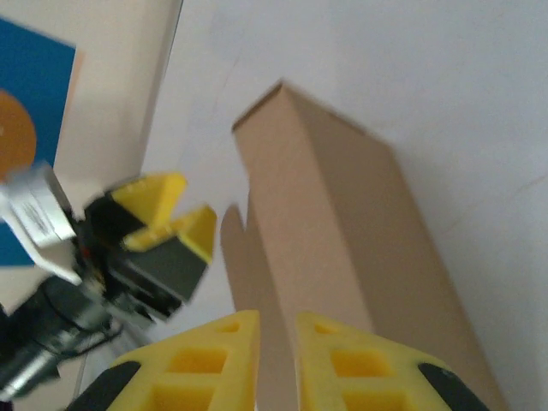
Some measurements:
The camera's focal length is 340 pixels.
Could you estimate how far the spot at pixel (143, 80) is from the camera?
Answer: Depth: 68.3 centimetres.
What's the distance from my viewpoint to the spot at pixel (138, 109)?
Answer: Somewhere near 69.2 centimetres.
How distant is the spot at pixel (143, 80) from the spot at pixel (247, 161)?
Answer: Straight line: 57.5 centimetres.
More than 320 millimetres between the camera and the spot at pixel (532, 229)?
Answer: No
